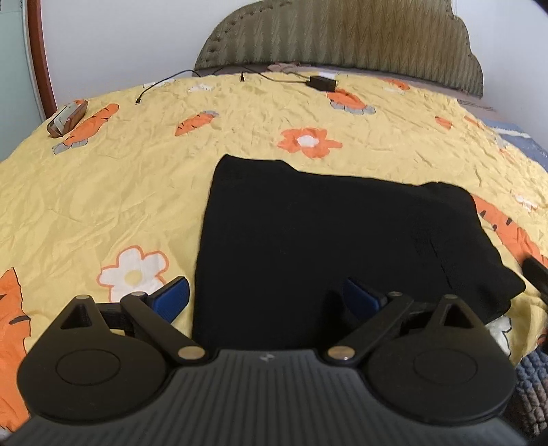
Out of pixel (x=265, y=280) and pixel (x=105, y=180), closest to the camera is pixel (x=265, y=280).
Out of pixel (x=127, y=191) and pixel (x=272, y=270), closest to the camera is pixel (x=272, y=270).
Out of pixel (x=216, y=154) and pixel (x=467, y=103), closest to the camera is pixel (x=216, y=154).
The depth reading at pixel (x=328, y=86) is 0.510 m.
